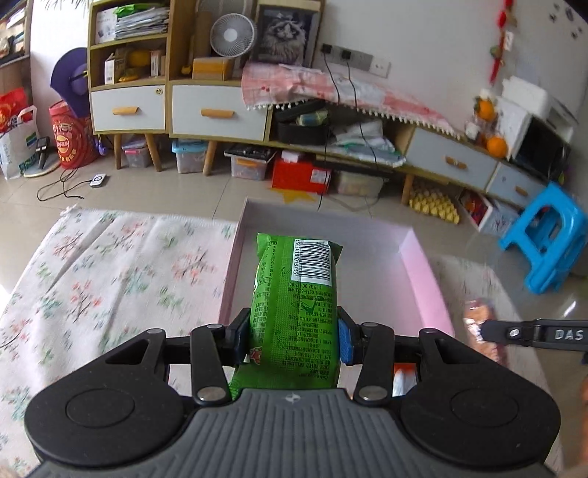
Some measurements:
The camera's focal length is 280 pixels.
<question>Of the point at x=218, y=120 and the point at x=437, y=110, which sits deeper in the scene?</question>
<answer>the point at x=437, y=110</answer>
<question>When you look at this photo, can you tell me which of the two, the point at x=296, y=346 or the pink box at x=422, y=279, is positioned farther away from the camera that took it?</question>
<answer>the pink box at x=422, y=279</answer>
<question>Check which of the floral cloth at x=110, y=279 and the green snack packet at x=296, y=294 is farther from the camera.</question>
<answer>the floral cloth</answer>
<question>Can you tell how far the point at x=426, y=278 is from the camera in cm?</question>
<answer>32.2 centimetres</answer>
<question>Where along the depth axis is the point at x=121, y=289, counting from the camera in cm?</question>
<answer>30.1 centimetres</answer>
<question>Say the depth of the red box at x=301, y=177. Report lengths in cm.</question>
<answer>103.4 centimetres</answer>
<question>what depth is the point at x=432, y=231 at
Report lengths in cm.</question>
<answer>103.4 centimetres</answer>
